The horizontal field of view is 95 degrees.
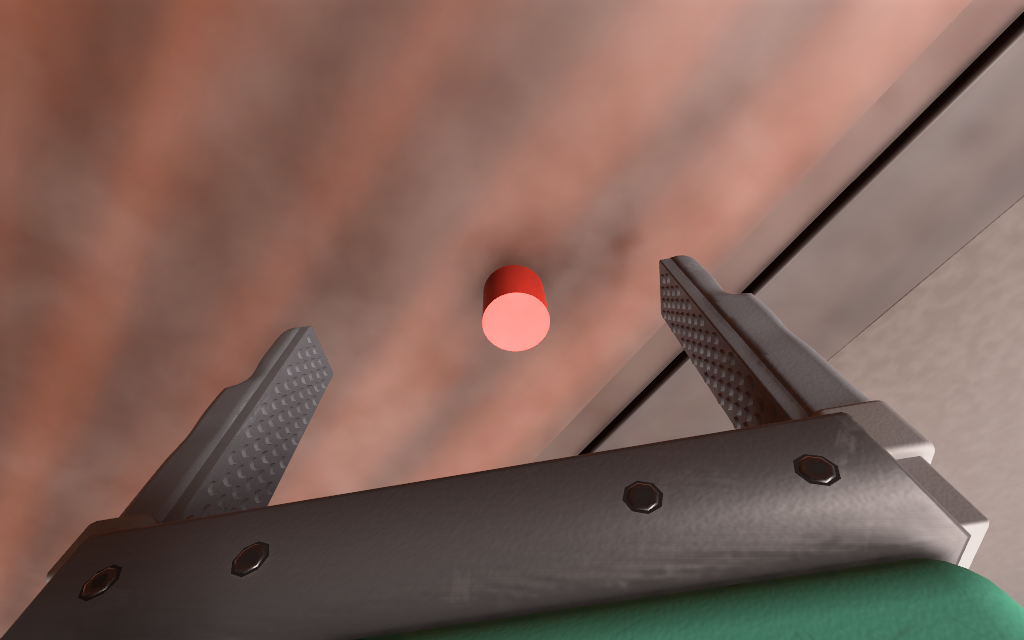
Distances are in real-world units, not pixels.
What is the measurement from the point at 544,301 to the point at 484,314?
20 millimetres

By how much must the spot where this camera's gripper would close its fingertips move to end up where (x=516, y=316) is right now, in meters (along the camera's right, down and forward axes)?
(0.009, -0.001, -0.001)

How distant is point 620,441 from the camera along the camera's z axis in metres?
0.204

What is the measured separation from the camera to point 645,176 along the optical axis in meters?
0.153

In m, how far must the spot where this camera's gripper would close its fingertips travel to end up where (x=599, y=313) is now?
0.048

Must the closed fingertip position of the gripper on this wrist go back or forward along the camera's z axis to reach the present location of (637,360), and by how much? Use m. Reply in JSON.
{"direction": "forward", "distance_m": 0.037}

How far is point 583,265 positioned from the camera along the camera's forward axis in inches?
6.60

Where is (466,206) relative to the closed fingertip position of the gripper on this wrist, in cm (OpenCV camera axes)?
(-0.7, -3.7, 0.3)

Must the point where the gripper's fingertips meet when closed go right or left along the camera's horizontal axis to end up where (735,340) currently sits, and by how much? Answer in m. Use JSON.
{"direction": "right", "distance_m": 0.056}

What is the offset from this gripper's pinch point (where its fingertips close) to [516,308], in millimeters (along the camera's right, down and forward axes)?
(9, -4, -2)

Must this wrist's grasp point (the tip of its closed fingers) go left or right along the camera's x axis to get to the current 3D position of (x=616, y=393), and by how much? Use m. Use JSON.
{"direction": "right", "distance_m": 0.052}

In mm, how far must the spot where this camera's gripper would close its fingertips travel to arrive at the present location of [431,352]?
41

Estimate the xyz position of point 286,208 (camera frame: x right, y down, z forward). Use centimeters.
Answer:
(-7.4, -3.6, 15.4)

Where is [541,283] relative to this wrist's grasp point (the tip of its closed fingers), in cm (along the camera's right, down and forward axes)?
(1.8, -1.3, 1.5)

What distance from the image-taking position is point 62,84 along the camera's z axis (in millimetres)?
134

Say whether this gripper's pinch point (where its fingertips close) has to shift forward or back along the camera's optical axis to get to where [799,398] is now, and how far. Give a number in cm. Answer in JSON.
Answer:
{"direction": "back", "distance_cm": 7.0}

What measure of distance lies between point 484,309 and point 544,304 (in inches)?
0.77

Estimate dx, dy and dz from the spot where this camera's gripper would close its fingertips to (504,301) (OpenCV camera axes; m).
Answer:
(0.005, -0.006, -0.004)

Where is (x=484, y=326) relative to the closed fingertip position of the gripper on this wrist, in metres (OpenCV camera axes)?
(-0.001, 0.002, 0.001)

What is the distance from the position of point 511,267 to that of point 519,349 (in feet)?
0.096
